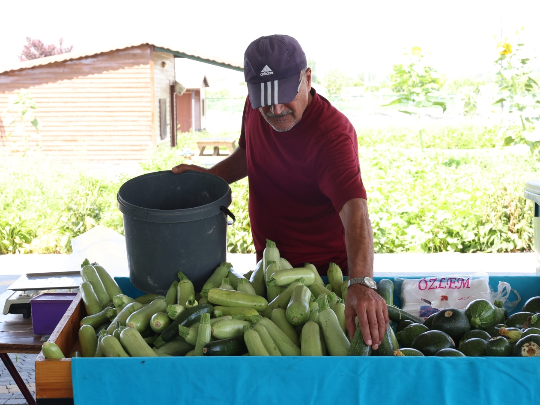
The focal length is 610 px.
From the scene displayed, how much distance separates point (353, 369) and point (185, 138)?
15.3 metres

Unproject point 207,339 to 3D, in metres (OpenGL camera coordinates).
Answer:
(-0.20, -0.44, -2.00)

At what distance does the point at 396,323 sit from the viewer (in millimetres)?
2337

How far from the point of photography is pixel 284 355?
1906 mm

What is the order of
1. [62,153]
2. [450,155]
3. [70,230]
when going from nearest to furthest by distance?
[70,230] → [450,155] → [62,153]

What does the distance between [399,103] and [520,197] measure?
2.31 meters

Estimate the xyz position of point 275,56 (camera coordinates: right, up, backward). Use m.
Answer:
(0.02, 0.55, -2.32)

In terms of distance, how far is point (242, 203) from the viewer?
26.0ft

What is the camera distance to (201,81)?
19956 millimetres

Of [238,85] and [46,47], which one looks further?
[46,47]

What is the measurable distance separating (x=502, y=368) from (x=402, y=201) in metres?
6.05

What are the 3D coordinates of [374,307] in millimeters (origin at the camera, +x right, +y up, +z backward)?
(332, -334, -1930)

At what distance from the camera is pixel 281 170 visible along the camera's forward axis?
2.78 meters

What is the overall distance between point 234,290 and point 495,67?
23.2 feet

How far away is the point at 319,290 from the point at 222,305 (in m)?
0.40

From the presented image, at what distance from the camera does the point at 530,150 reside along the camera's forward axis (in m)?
8.05

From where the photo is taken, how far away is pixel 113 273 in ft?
13.9

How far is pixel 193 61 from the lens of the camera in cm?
1707

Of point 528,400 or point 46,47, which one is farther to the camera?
point 46,47

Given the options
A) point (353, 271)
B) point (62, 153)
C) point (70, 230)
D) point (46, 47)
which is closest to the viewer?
point (353, 271)

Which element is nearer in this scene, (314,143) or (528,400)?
(528,400)

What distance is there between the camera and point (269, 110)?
246cm

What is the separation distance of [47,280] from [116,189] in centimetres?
585
